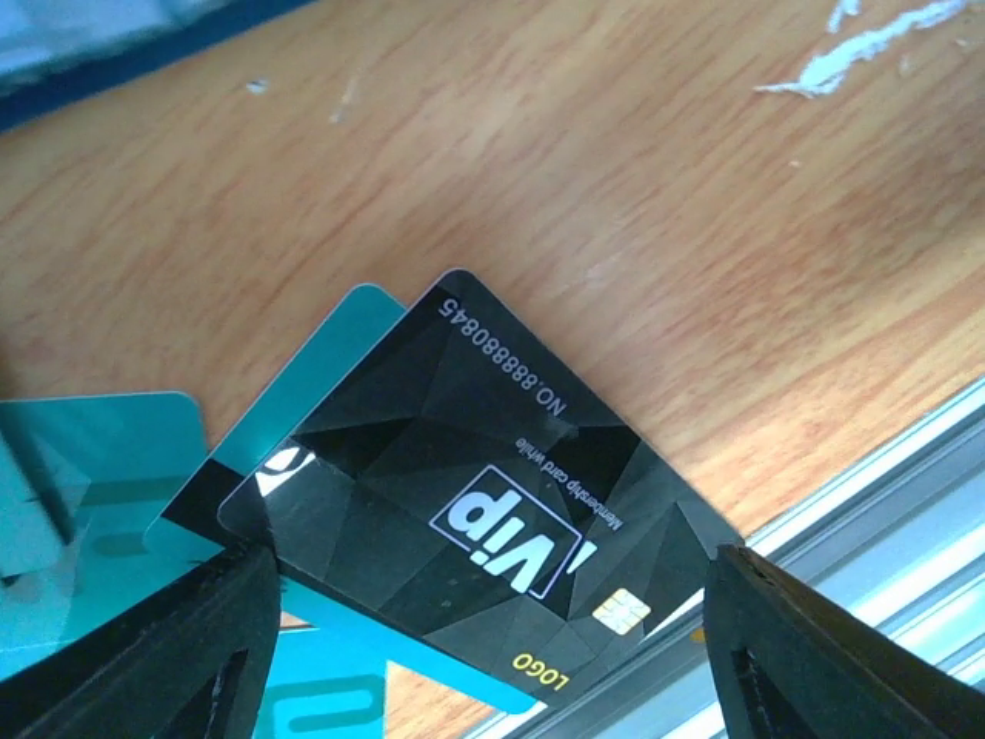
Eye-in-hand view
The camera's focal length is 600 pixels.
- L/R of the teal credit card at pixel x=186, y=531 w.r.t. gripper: left
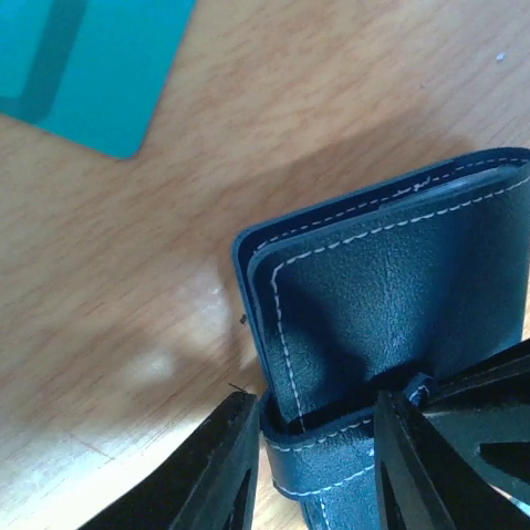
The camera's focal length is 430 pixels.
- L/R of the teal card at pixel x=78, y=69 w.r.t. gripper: left
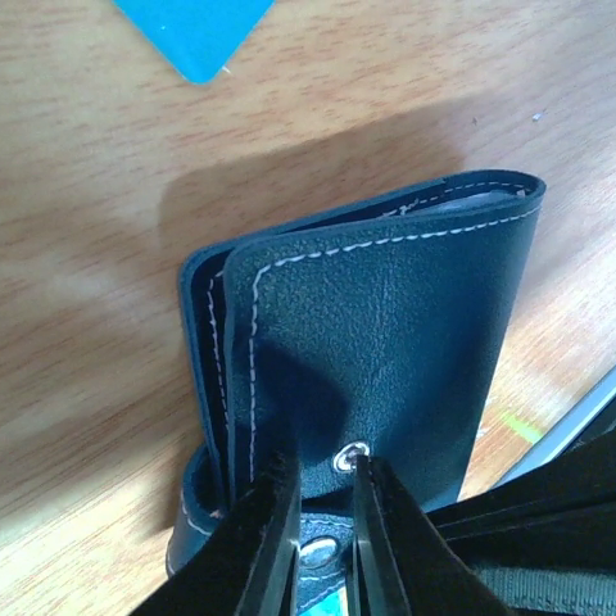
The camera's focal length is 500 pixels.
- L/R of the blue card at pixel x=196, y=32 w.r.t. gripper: left
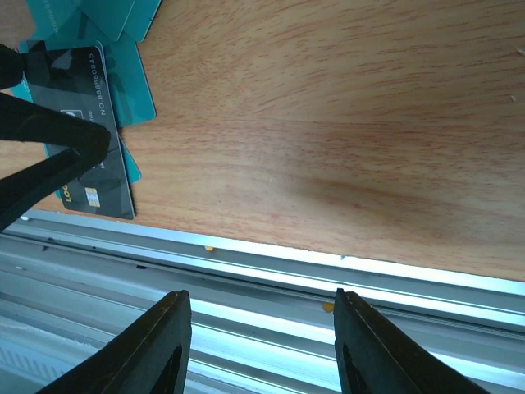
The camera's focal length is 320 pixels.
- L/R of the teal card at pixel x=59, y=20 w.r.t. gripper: left
